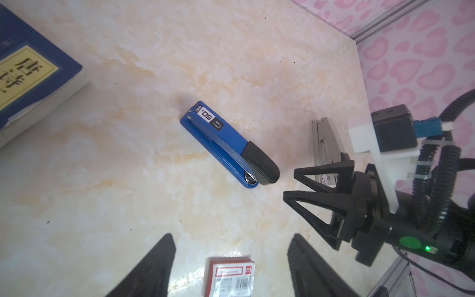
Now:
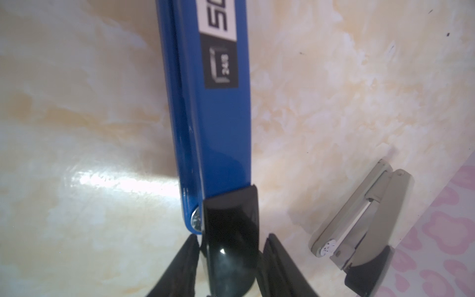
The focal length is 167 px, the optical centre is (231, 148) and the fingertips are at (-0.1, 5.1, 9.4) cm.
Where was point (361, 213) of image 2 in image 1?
[323, 150]
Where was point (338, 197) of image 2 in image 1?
[307, 149]
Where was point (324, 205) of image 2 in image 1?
[303, 156]
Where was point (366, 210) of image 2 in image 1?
[324, 147]
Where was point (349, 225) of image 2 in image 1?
[323, 159]
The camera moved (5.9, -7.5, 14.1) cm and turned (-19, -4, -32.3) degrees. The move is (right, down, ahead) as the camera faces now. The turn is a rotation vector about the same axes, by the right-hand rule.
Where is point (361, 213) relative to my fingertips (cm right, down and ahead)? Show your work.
In image 1: (323, 150)
Lens distortion: small
Without the rotation = (323, 150) rotated by (19, 4, 32.3) degrees = (338, 151)
Disparity in y = 151 - 213 = -62 px
Pixels from centre = 151 - 148 = 3 px
Depth = (focal length · move down - pixels from centre · move ahead) / disparity = (167 · (-7.5) - 3 · 14.1) / (-62) = (-1252.5 - 42.3) / (-62) = -1294.8 / (-62) = 20.9 cm
Right of the camera ≈ 16.5 cm
Down from the camera ≈ 7.7 cm
From the fingertips = (right, down, depth) - fingertips = (16.5, 7.7, 20.9) - (-0.1, 5.1, 9.4) = (16.6, 2.6, 11.5) cm
Between the fingers? no
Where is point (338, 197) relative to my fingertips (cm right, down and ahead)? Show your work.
In image 1: (307, 149)
Lens distortion: small
Without the rotation = (307, 149) rotated by (19, 4, 32.3) degrees = (324, 141)
Disparity in y = 141 - 197 = -56 px
Pixels from centre = 141 - 148 = -7 px
Depth = (focal length · move down - pixels from centre · move ahead) / disparity = (167 · (-7.5) - (-7) · 14.1) / (-56) = (-1252.5 - (-98.7)) / (-56) = -1153.8 / (-56) = 20.6 cm
Right of the camera ≈ 13.4 cm
Down from the camera ≈ 5.7 cm
From the fingertips = (right, down, depth) - fingertips = (13.4, 5.7, 20.6) - (-0.1, 5.1, 9.4) = (13.5, 0.6, 11.2) cm
Between the fingers? no
